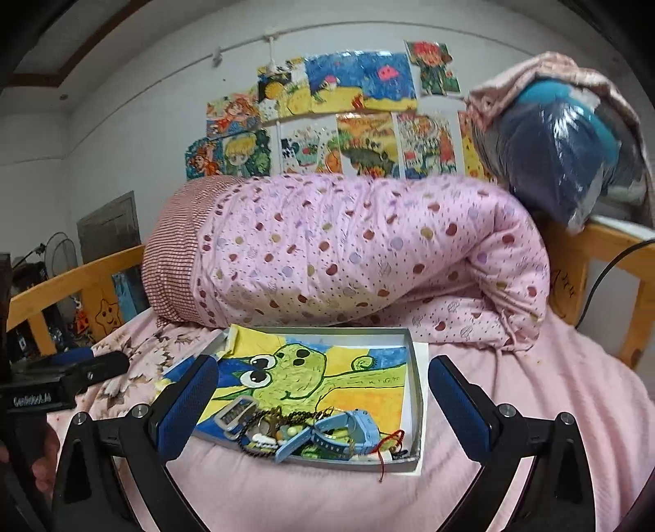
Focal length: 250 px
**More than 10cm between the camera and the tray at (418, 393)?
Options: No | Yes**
Yes

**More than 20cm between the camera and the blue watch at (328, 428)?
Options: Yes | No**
Yes

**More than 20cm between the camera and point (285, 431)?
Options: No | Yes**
Yes

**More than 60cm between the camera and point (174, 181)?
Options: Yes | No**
Yes

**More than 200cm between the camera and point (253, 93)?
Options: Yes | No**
No

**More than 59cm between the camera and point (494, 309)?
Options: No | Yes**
No

